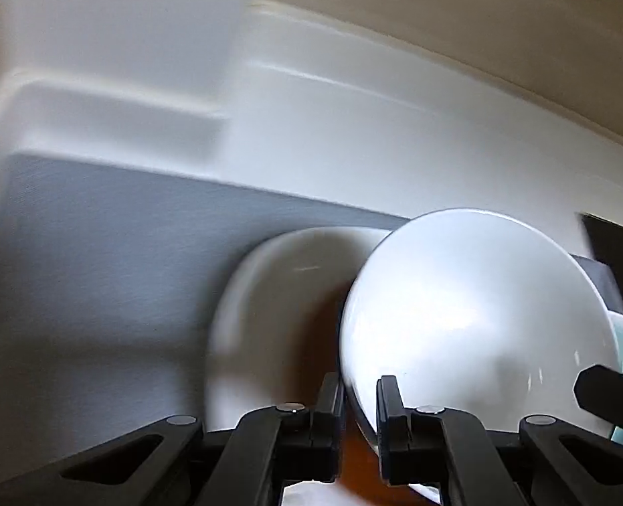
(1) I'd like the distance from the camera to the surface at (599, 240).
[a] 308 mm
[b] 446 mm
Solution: [b] 446 mm
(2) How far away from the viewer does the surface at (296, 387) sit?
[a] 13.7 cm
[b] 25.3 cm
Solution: [b] 25.3 cm
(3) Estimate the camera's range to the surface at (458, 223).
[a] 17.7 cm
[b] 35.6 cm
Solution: [a] 17.7 cm
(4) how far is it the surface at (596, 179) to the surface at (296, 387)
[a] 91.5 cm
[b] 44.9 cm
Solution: [b] 44.9 cm
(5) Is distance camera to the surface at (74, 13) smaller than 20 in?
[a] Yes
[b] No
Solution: [a] Yes
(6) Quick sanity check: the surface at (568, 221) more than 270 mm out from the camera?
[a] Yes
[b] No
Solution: [a] Yes
